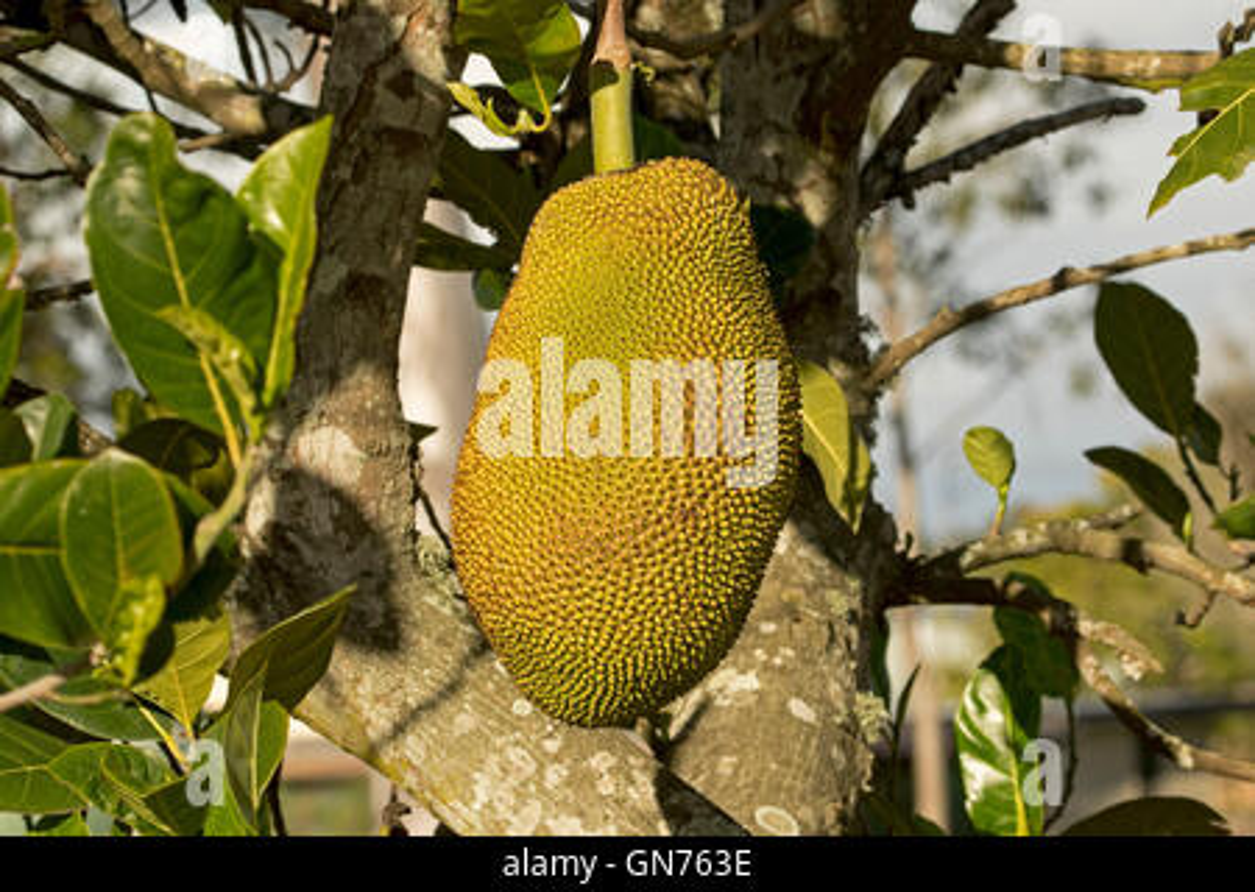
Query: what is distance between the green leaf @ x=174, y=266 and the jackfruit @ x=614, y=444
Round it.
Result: approximately 35 cm
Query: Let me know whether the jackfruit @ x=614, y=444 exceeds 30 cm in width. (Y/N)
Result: N
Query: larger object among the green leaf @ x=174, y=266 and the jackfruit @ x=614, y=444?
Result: the jackfruit
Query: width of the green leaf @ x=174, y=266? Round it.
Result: approximately 9 cm
